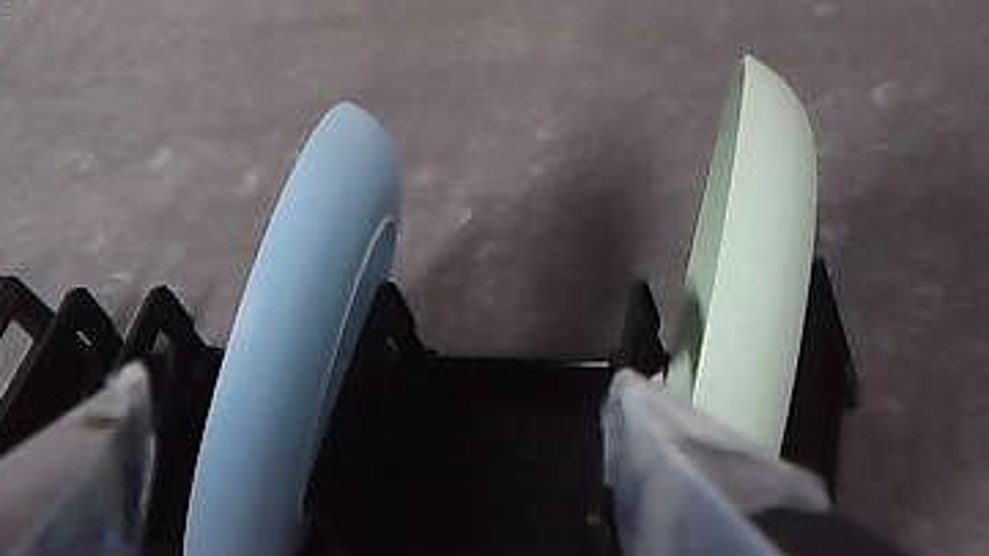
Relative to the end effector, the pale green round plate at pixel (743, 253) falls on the right.
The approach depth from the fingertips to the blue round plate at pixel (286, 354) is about 0.223 m.
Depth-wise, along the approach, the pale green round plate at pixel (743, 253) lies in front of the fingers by 0.172 m.
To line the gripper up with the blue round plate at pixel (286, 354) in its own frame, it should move 0.030 m left and 0.120 m down.
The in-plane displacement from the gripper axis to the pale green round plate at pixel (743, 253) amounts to 0.093 m right and 0.061 m down.
